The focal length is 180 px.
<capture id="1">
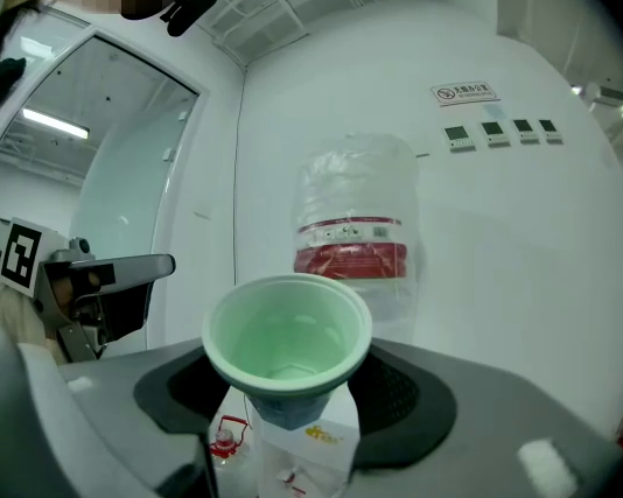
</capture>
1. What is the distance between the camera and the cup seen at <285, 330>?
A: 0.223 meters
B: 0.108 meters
B: 0.108 meters
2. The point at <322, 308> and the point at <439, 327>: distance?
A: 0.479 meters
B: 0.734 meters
A: 0.479 meters
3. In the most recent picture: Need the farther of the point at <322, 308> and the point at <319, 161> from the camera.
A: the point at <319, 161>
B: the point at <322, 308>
A: the point at <319, 161>
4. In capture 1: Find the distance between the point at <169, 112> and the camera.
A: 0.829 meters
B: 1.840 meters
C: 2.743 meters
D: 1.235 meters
A: 0.829 meters
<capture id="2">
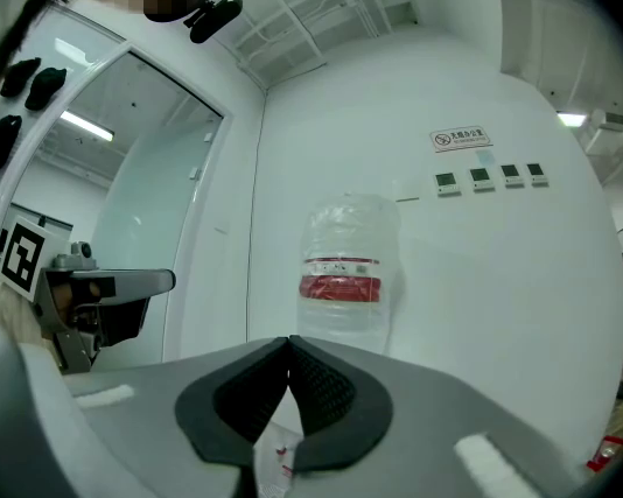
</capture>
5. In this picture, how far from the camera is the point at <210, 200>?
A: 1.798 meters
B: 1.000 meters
B: 1.000 meters
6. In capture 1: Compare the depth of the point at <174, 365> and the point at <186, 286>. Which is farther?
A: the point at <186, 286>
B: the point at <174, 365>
A: the point at <186, 286>
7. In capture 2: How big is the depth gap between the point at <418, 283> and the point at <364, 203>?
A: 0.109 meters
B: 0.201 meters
A: 0.109 meters
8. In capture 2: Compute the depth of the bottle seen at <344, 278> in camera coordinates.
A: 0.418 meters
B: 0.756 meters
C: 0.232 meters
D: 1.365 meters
A: 0.418 meters
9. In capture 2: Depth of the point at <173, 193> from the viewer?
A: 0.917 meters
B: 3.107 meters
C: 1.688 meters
A: 0.917 meters
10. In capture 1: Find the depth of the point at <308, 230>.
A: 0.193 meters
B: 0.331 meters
B: 0.331 meters
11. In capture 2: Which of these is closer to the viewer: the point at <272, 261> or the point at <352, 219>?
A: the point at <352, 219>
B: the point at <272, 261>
A: the point at <352, 219>
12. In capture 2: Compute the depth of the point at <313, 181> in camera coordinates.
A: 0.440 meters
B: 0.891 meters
B: 0.891 meters
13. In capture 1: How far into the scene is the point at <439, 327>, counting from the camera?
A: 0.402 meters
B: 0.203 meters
A: 0.402 meters
